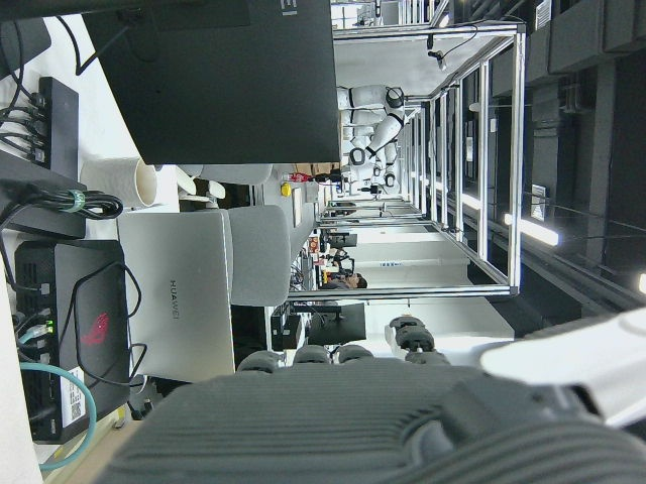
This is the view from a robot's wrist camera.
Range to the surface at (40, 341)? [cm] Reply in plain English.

Approximately 61.9 cm.

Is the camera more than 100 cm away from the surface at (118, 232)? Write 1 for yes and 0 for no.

0

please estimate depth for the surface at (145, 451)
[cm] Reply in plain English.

It's roughly 8.7 cm from the lens.

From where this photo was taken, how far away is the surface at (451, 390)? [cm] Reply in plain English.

It's 8.4 cm away.

